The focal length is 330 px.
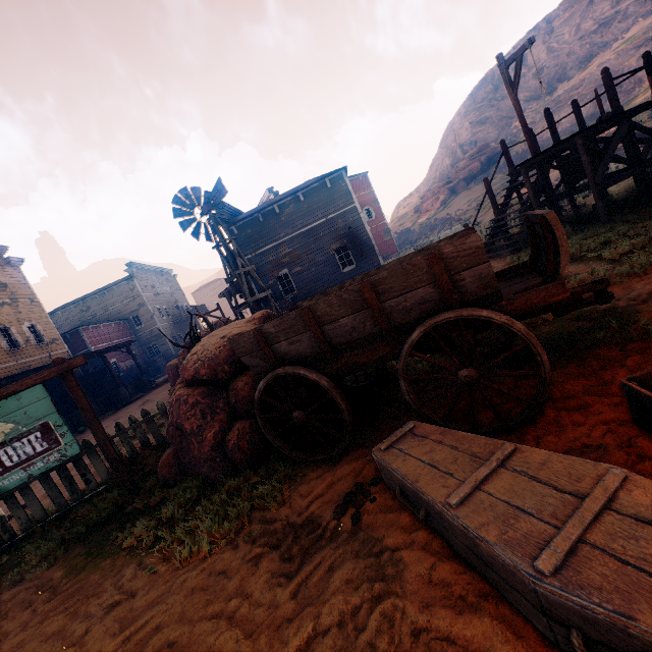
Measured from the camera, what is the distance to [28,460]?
14.8ft

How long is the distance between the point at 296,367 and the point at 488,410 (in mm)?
1929

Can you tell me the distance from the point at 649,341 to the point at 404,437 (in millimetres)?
2531

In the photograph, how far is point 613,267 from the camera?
5324 millimetres

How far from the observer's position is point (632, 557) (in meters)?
1.21

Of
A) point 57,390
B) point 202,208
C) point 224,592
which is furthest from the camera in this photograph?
point 57,390

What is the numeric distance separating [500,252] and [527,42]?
5453mm

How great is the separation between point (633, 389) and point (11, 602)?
6.19 m

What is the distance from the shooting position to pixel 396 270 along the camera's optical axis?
2.77 m

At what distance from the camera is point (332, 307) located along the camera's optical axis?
3107mm

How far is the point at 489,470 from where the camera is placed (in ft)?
6.16

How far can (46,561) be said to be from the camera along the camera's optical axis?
4.19 meters

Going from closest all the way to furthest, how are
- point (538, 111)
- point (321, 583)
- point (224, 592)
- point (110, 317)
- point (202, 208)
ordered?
point (321, 583)
point (224, 592)
point (202, 208)
point (110, 317)
point (538, 111)

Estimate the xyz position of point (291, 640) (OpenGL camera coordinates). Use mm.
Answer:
(-186, -1713, -1776)

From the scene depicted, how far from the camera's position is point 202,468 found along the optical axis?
14.1 feet

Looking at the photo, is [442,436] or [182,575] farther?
[182,575]

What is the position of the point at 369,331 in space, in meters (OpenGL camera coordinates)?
(0.41, -0.05, -3.11)

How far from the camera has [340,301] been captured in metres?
3.05

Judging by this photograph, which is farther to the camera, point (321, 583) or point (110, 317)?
point (110, 317)

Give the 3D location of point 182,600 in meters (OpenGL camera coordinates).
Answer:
(-1.11, -2.13, -2.53)

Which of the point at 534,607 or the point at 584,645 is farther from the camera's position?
the point at 534,607

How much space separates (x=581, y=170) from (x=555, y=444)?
1044cm

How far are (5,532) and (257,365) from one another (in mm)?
5350
